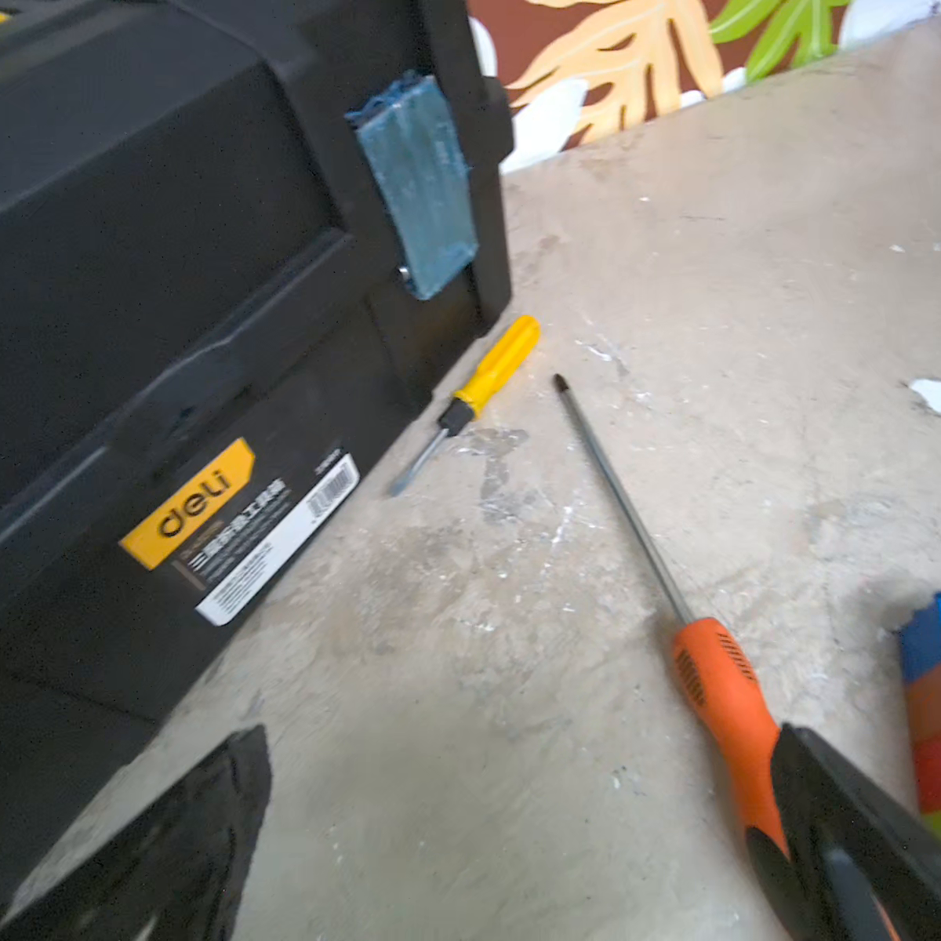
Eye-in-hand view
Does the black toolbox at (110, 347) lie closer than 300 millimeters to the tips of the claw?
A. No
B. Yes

B. Yes

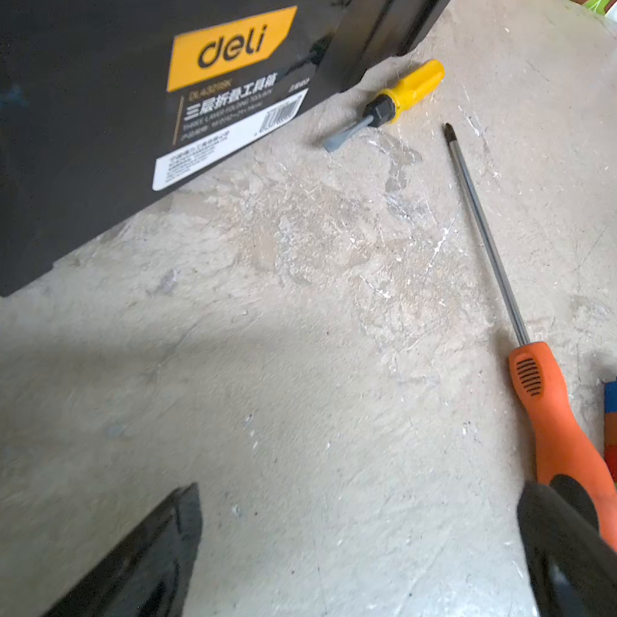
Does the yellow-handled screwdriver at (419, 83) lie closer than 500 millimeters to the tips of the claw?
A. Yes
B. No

A. Yes

